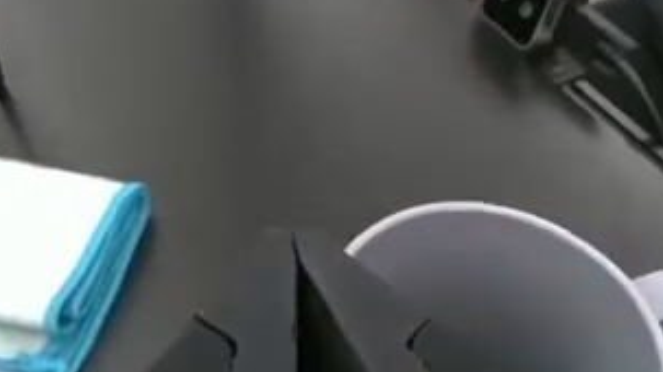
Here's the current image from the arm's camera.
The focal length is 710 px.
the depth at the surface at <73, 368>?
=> 0.262 metres
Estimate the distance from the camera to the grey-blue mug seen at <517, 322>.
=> 0.231 metres
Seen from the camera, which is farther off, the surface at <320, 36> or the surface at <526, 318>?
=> The surface at <320, 36>
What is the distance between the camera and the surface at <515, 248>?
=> 0.216 metres
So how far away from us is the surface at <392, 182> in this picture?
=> 0.340 metres
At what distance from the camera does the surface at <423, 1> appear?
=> 0.437 metres
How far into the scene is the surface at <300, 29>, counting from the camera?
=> 0.413 metres
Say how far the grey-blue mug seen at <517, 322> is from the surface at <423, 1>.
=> 0.258 metres
